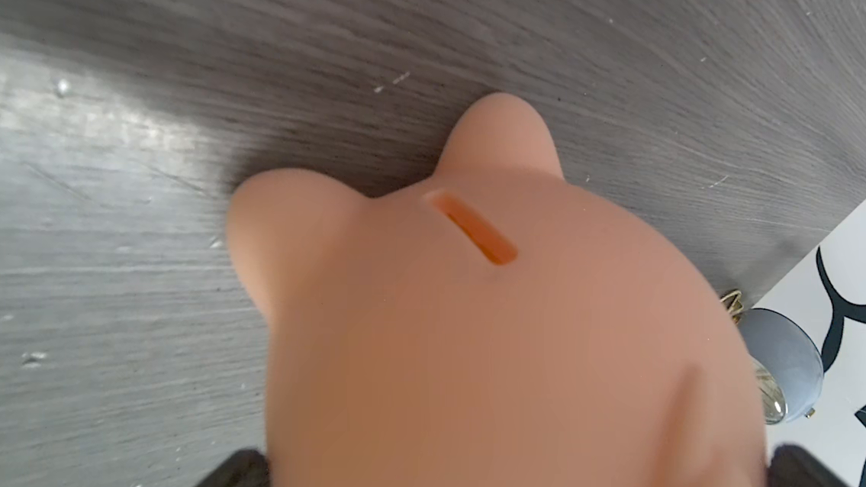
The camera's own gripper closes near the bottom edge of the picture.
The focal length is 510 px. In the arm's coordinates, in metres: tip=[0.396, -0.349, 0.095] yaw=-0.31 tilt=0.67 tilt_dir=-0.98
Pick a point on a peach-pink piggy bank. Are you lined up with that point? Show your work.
Peach-pink piggy bank: pixel (516, 417)
Where the gripper would land if lowered vertically: (357, 195)
Gap right in the image ≈ 0.002 m
Gap up in the image ≈ 0.026 m, ignoring height (the point only appears below the landing spot because of the viewpoint)
Image right, in the arm's axes = (cos(yaw), sin(yaw)) = (cos(-0.31), sin(-0.31)) = (0.952, -0.305)
Image up, in the arm's axes = (-sin(yaw), cos(yaw)) = (0.305, 0.952)
Move = gap right * image right + gap up * image up = 0.002 * (0.952, -0.305) + 0.026 * (0.305, 0.952) = (0.010, 0.024) m
New position = tip + move = (0.396, -0.349) + (0.010, 0.024) = (0.406, -0.325) m
Distance to move = sqrt(0.010^2 + 0.024^2) = 0.026 m
Lined up (within 0.02 m)? 0.026 >= 0.02, so no
